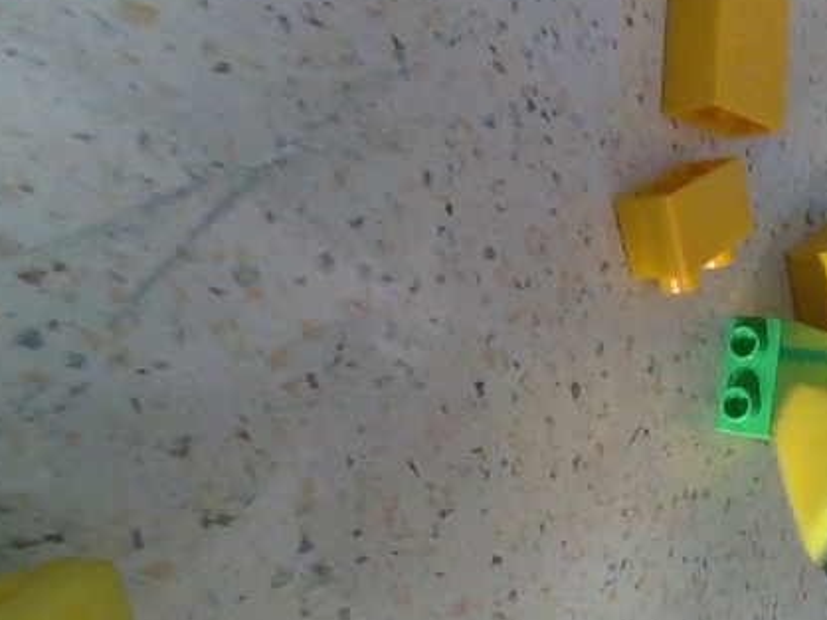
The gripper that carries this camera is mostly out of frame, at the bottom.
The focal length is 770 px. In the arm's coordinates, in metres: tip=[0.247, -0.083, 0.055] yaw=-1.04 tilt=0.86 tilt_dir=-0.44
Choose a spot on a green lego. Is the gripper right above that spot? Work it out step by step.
Green lego: pixel (772, 353)
Where the gripper would land: (308, 518)
Gap right in the image ~ 0.124 m
Gap up in the image ~ 0.022 m
Image right, in the arm's axes = (cos(yaw), sin(yaw)) = (cos(-1.04), sin(-1.04)) = (0.506, -0.862)
Image up, in the arm's axes = (-sin(yaw), cos(yaw)) = (0.862, 0.506)
Move = gap right * image right + gap up * image up = 0.124 * (0.506, -0.862) + 0.022 * (0.862, 0.506) = (0.082, -0.096) m
New position = tip + move = (0.247, -0.083) + (0.082, -0.096) = (0.329, -0.179) m
Length of the move = sqrt(0.082**2 + (-0.096)**2) = 0.126 m
Lined up (within 0.02 m)? 0.126 >= 0.02, so no
